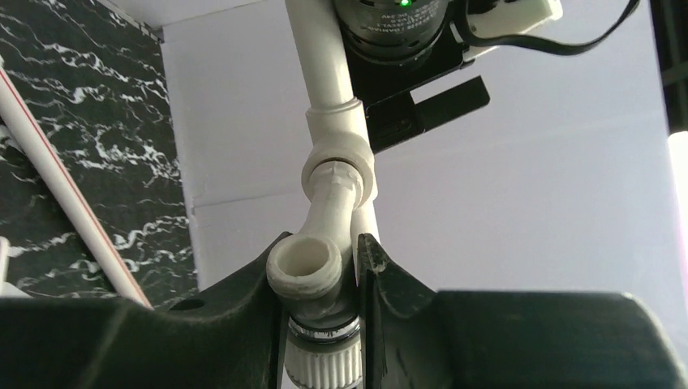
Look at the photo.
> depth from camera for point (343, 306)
Roughly 0.114 m.
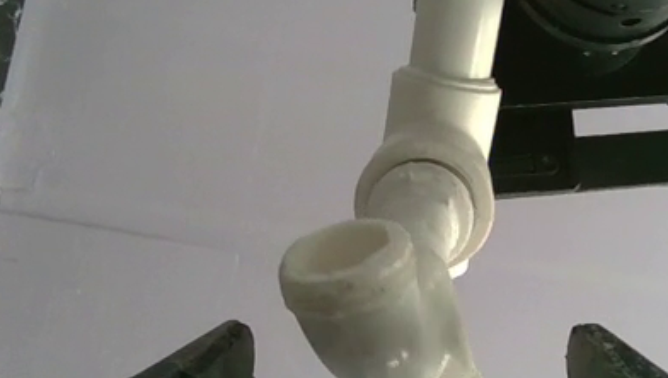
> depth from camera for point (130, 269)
Roughly 0.742 m.
